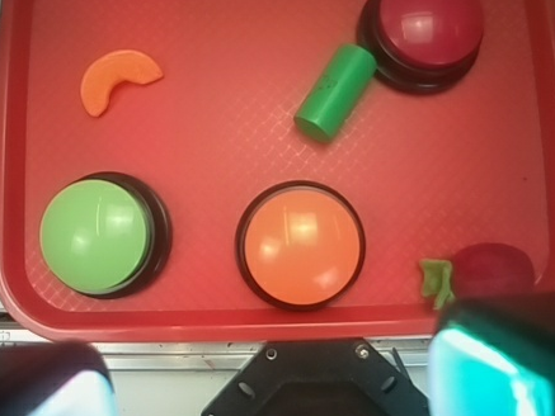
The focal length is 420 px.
How wide does the orange button measure in centimetres? Tell me briefly.
Answer: Around 8.0 centimetres, I'd say.
How far off is the red tray located at (x=553, y=95) from the orange crescent located at (x=120, y=79) in centimetres? Answer in a sentence.
Answer: My estimate is 31.6 centimetres.
Estimate the distance between the camera and the red tray. Answer in centimetres. Tell me briefly.
Answer: Roughly 29.5 centimetres from the viewpoint.
